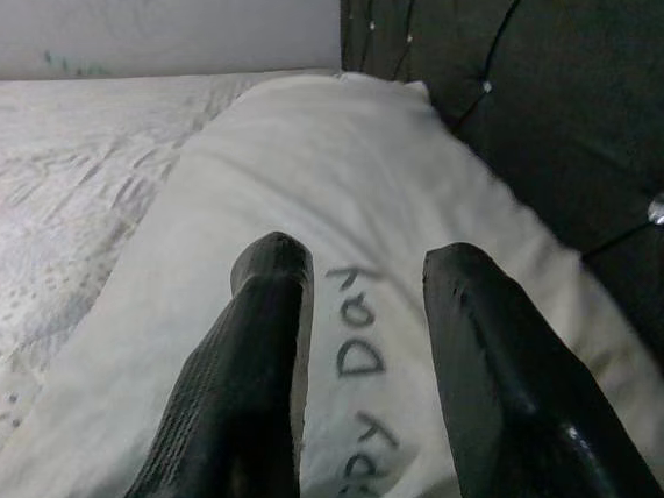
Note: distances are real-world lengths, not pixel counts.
The spot at [654, 452] and the spot at [335, 179] sit about 213 mm from each other.
As far as I can tell, the spot at [81, 400] is 245 mm from the camera.
Of the spot at [335, 179] and the spot at [79, 426], nearest the camera position is the spot at [79, 426].
Of the two, the spot at [207, 364] and the spot at [611, 357], the one nearest the camera is the spot at [207, 364].
The spot at [79, 426] and the spot at [611, 357] sit about 255 mm from each other.
Of the spot at [584, 204] and the spot at [654, 452], the camera is closer to the spot at [654, 452].
The spot at [207, 364] lies at a distance from the spot at [584, 204] of about 331 mm.
